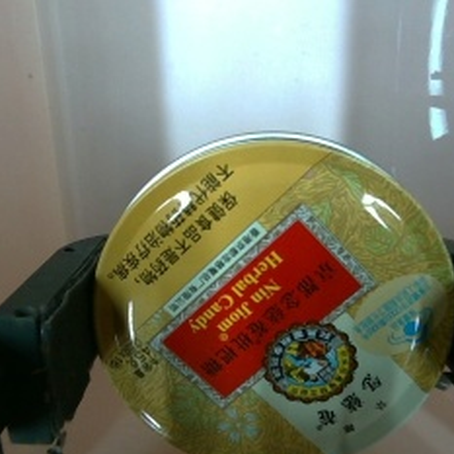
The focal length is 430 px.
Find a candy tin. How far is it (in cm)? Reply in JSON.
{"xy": [275, 279], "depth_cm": 7.1}
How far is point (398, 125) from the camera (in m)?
0.132
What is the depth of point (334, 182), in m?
0.067
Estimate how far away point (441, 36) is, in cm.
12.4
